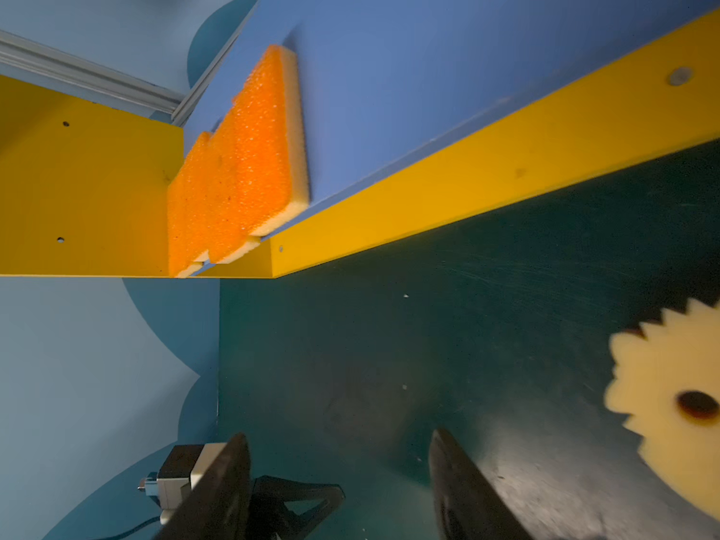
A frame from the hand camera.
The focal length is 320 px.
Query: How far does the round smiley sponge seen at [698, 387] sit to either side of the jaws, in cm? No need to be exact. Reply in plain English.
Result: Lining my fingers up with the round smiley sponge seen at [698, 387] takes a sideways move of 18 centimeters to the right.
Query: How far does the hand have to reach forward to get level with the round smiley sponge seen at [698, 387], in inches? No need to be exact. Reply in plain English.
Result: The fingertips would come level with the round smiley sponge seen at [698, 387] after a forward move of 2 inches.
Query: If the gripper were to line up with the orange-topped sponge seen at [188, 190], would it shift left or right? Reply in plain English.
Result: Aligning the TCP with the orange-topped sponge seen at [188, 190] requires a shift to the left.
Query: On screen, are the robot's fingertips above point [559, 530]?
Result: Yes.
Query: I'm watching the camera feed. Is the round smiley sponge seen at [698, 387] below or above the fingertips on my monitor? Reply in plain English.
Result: The round smiley sponge seen at [698, 387] appears above the fingertips in the picture.
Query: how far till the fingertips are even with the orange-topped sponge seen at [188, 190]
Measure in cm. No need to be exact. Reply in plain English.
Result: To be level with the orange-topped sponge seen at [188, 190], the gripper must still advance 30 centimeters.
